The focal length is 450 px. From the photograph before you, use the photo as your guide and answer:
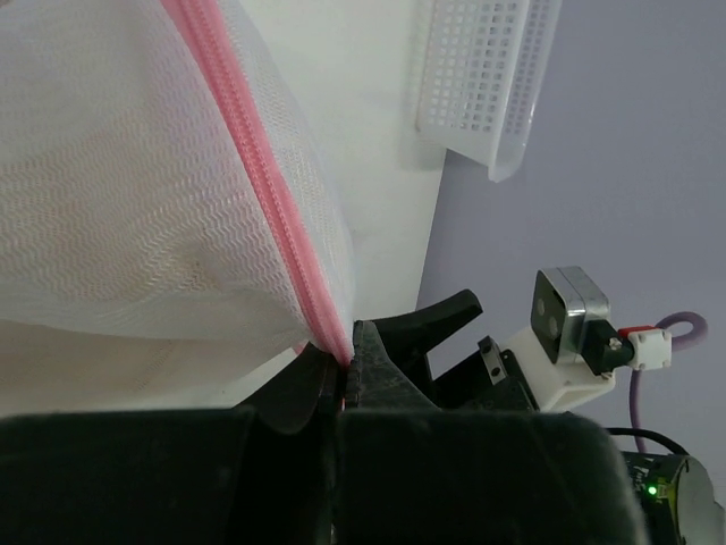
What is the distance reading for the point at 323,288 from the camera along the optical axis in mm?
107

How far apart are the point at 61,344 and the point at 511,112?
64.6 cm

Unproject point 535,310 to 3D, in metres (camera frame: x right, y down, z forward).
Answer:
(0.098, 0.018, 0.255)

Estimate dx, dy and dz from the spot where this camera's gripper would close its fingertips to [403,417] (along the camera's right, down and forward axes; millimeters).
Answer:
(9, -6, -116)

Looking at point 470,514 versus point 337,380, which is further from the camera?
point 337,380

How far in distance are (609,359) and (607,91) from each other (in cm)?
55.6

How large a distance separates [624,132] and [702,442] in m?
0.46

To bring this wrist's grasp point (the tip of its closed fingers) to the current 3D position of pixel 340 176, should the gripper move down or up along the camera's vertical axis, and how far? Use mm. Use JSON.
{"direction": "up", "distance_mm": 106}

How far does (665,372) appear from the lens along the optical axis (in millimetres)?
648

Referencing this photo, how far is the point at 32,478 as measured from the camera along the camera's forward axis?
3.1cm

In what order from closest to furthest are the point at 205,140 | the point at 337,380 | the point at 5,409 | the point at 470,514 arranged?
the point at 470,514 < the point at 337,380 < the point at 205,140 < the point at 5,409

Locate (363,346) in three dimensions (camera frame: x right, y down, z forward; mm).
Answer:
(-1, 17, 113)

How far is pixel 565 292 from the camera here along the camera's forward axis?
22.7 centimetres

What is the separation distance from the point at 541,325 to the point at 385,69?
29.0cm

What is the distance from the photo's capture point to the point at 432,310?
291mm

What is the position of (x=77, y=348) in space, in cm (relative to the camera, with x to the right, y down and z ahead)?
(-13.4, 3.2, 20.4)

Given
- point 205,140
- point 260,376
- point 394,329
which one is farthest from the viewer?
point 260,376

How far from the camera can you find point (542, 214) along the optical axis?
2.263ft

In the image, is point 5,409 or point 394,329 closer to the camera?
point 5,409

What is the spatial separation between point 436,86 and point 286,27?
26.3 centimetres

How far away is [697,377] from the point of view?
628 millimetres

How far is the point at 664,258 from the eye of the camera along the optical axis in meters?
0.63

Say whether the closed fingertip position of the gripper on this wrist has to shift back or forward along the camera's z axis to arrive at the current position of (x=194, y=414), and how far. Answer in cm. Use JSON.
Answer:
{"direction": "back", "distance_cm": 11.6}

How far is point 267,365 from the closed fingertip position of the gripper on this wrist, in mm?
233

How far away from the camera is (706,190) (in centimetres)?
59.7

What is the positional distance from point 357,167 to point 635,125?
45.0 cm
